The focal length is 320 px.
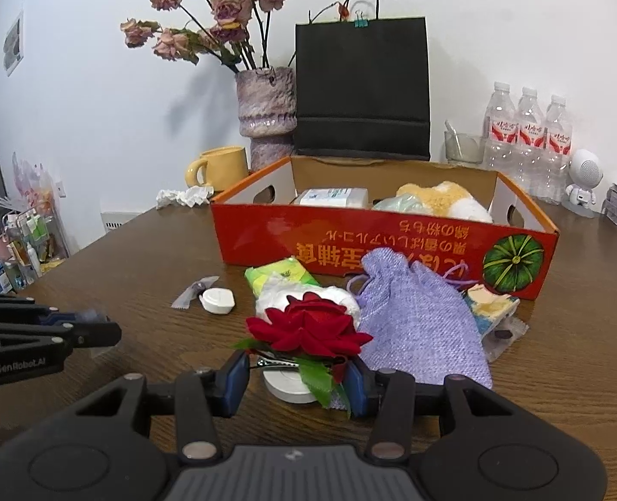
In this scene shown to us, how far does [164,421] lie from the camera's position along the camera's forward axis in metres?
0.159

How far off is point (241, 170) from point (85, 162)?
960mm

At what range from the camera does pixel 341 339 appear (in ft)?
0.396

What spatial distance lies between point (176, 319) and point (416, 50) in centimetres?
54.8

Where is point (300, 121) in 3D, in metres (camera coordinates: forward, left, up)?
(0.598, 0.014, 0.255)

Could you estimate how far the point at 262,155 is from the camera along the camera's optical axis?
0.669 meters

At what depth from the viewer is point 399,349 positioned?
17.8 cm

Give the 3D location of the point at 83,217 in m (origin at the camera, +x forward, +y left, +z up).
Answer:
(1.255, 1.071, 0.183)

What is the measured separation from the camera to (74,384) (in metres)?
0.185

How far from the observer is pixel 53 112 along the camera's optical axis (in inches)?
40.93

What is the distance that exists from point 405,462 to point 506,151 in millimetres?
647

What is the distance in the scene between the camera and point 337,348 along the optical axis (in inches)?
4.61

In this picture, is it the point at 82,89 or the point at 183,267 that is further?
the point at 82,89

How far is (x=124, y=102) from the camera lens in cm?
87.9

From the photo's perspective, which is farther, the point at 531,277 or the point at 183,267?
the point at 183,267

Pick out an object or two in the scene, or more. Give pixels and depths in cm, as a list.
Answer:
- orange box (380, 242): 27.1 cm
- red rose (307, 326): 12.3 cm
- purple pouch (415, 315): 19.3 cm

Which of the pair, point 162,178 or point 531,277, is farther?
point 162,178

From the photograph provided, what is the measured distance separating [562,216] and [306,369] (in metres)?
0.601
